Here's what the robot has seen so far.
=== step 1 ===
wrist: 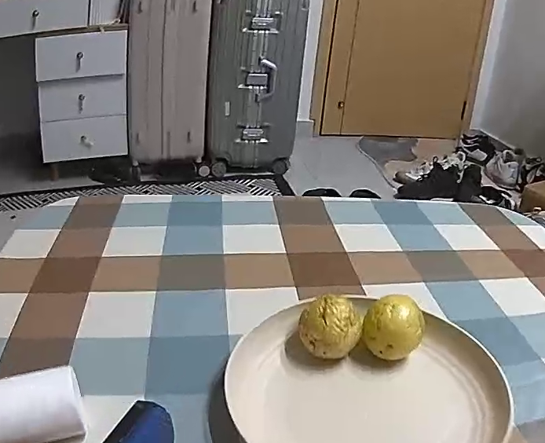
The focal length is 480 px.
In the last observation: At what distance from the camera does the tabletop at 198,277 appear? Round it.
46 centimetres

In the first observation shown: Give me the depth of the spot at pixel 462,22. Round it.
233 centimetres

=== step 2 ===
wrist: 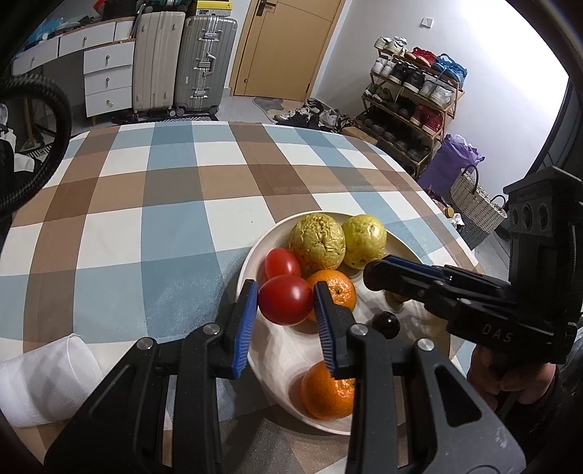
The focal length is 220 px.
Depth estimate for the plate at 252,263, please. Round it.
16 centimetres

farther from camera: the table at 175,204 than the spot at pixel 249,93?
Nope

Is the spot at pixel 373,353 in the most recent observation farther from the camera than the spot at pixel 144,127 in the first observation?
Nope

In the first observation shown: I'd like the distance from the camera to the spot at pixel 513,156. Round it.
200 centimetres

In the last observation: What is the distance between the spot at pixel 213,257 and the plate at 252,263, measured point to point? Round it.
4 centimetres

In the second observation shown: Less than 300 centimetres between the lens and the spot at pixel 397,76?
Yep

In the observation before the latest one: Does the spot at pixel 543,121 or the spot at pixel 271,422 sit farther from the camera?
The spot at pixel 543,121

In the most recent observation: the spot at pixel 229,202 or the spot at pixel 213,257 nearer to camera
The spot at pixel 213,257

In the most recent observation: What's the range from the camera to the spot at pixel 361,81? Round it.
171 centimetres

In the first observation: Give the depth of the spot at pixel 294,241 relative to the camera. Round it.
54 centimetres

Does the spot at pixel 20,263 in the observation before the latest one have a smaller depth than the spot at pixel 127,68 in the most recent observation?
Yep

